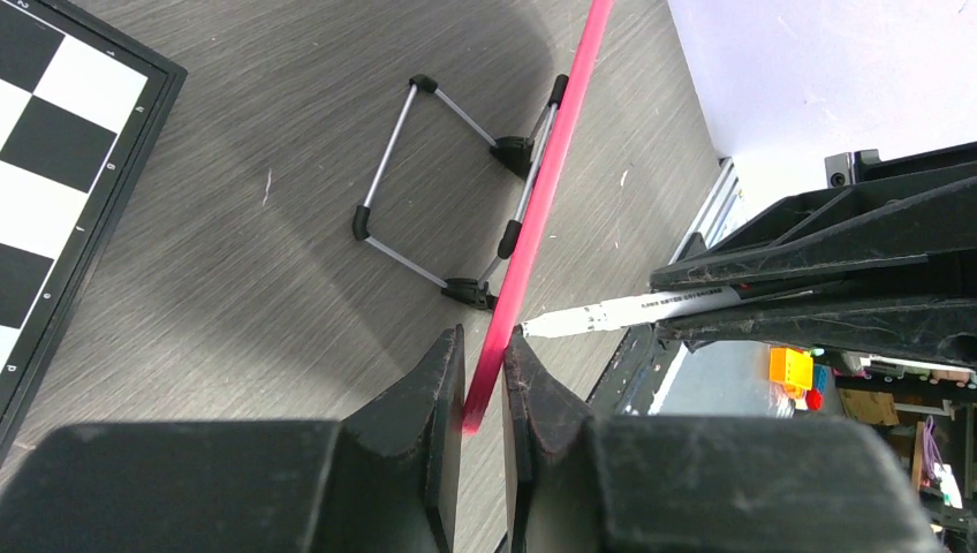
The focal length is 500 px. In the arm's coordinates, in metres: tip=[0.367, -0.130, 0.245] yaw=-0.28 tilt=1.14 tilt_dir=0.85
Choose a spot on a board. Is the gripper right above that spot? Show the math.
Board: pixel (90, 86)
Going straight down, the gripper lands at: (243, 333)
Offset right in the image ~ -0.087 m
Offset up in the image ~ 0.126 m
Image right, in the arm's axes = (cos(yaw), sin(yaw)) = (cos(-0.28), sin(-0.28)) = (0.961, -0.276)
Image up, in the arm's axes = (-sin(yaw), cos(yaw)) = (0.276, 0.961)
Move = offset right * image right + offset up * image up = -0.087 * (0.961, -0.276) + 0.126 * (0.276, 0.961) = (-0.049, 0.145) m
New position = tip + move = (0.367, -0.130) + (-0.049, 0.145) = (0.318, 0.015) m
Distance to move = sqrt((-0.049)**2 + 0.145**2) = 0.153 m
Lined up (within 0.02 m)? 0.153 >= 0.02, so no
